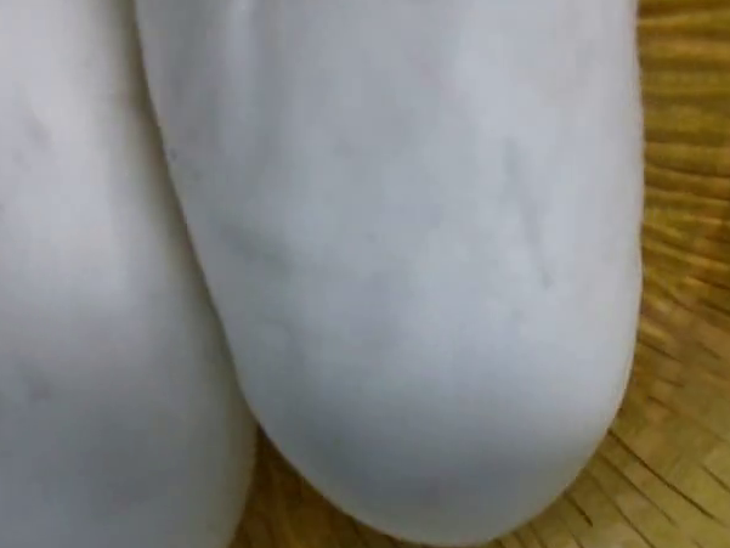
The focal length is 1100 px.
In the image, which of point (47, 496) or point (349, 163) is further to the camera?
point (47, 496)

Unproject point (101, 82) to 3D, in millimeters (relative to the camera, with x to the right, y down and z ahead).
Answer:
(-27, -19, 119)

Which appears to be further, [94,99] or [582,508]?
[582,508]

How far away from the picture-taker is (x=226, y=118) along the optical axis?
0.369 ft

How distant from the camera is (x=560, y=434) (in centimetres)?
11.8

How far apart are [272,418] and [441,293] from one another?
0.030m

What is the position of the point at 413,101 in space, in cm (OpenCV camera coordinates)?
(0.5, -1.6, 10.3)

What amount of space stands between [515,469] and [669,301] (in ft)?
0.166

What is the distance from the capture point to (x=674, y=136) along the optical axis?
157 mm

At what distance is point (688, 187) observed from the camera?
0.513 ft

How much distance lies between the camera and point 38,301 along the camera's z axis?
12.2 centimetres

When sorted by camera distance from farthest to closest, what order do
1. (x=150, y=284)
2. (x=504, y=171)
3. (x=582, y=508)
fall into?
1. (x=582, y=508)
2. (x=150, y=284)
3. (x=504, y=171)

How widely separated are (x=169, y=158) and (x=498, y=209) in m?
0.038

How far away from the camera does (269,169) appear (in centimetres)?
11.2

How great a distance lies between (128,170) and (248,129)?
0.056 ft

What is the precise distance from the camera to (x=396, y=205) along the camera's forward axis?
0.107 meters

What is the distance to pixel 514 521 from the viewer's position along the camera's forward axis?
13.0 cm

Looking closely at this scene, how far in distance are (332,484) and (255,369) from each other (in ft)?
0.052

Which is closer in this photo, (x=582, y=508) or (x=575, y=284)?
(x=575, y=284)

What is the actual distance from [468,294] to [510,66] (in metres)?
0.022

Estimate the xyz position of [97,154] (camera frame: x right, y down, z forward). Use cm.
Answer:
(-2.7, -1.2, 12.0)

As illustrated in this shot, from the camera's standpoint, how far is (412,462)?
0.119m

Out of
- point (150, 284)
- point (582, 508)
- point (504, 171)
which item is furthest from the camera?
point (582, 508)
